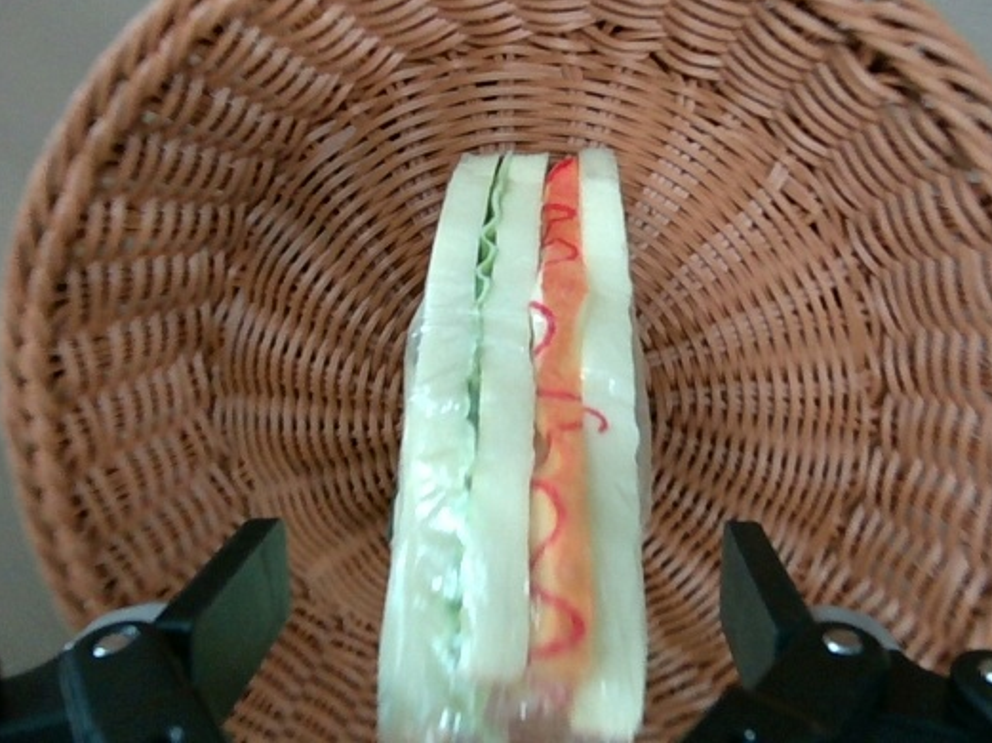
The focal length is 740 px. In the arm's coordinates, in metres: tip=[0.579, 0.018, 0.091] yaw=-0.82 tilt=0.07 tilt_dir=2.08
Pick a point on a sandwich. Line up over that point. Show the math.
Sandwich: pixel (524, 437)
Spot straight below the gripper: (510, 532)
Offset right in the image ≈ 0.003 m
Offset up in the image ≈ 0.024 m
Image right, in the arm's axes = (cos(yaw), sin(yaw)) = (cos(-0.82), sin(-0.82)) = (0.682, -0.731)
Image up, in the arm's axes = (-sin(yaw), cos(yaw)) = (0.731, 0.682)
Move = offset right * image right + offset up * image up = 0.003 * (0.682, -0.731) + 0.024 * (0.731, 0.682) = (0.020, 0.014) m
New position = tip + move = (0.579, 0.018) + (0.020, 0.014) = (0.599, 0.032) m
Distance to move = sqrt(0.020^2 + 0.014^2) = 0.024 m
Lined up already (within 0.02 m)? 0.024 >= 0.02, so no
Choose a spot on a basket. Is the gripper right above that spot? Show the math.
Basket: pixel (863, 210)
Spot straight below the gripper: (510, 532)
Offset right in the image ≈ 0.097 m
Offset up in the image ≈ 0.068 m
Image right, in the arm's axes = (cos(yaw), sin(yaw)) = (cos(-0.82), sin(-0.82)) = (0.682, -0.731)
Image up, in the arm's axes = (-sin(yaw), cos(yaw)) = (0.731, 0.682)
Move = offset right * image right + offset up * image up = 0.097 * (0.682, -0.731) + 0.068 * (0.731, 0.682) = (0.116, -0.025) m
New position = tip + move = (0.579, 0.018) + (0.116, -0.025) = (0.695, -0.007) m
Distance to move = sqrt(0.116^2 + (-0.025)^2) = 0.119 m
Lined up (within 0.02 m)? 0.119 >= 0.02, so no
